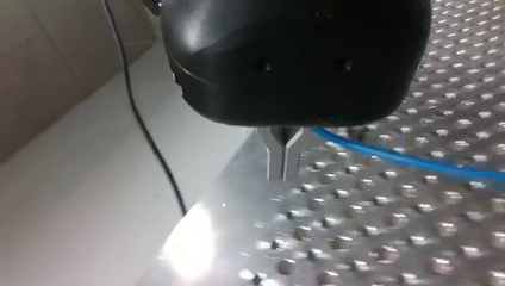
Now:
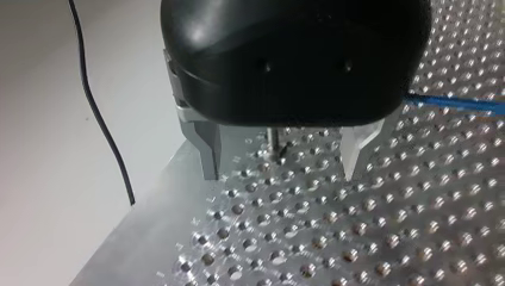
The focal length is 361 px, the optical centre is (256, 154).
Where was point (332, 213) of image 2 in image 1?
[446, 194]
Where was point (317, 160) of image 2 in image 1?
[407, 139]
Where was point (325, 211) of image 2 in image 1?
[435, 193]
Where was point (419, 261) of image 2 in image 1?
out of view
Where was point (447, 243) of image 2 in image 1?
out of view
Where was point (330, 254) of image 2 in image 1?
[457, 244]
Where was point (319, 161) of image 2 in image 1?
[411, 139]
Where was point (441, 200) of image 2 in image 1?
out of view
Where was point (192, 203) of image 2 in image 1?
[253, 206]
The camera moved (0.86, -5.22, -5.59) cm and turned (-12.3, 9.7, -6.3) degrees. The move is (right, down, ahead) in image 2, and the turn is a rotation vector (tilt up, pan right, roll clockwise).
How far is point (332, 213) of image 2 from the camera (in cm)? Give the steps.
Match in image 1: (446, 194)
Lens distortion: small
Corrected for the turn = (446, 194) rotated by (12.3, -9.7, 6.3) degrees = (372, 132)
Disparity in y = 132 − 213 = -81 px
Pixels from centre = 132 − 154 = -22 px
Depth = (focal length × move down − pixels from centre × move ahead) ÷ disparity = (361 × (-5.22) − (-22) × (-5.59)) ÷ (-81) = (-1884.42 − 122.98) ÷ (-81) = -2007.4 ÷ (-81) = 24.8 cm
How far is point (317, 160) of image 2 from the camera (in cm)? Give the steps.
Match in image 1: (407, 139)
Lens distortion: small
Corrected for the turn = (407, 139) rotated by (12.3, -9.7, 6.3) degrees = (347, 76)
Disparity in y = 76 − 160 = -84 px
Pixels from centre = 76 − 154 = -78 px
Depth = (focal length × move down − pixels from centre × move ahead) ÷ disparity = (361 × (-5.22) − (-78) × (-5.59)) ÷ (-84) = (-1884.42 − 436.02) ÷ (-84) = -2320.44 ÷ (-84) = 27.6 cm
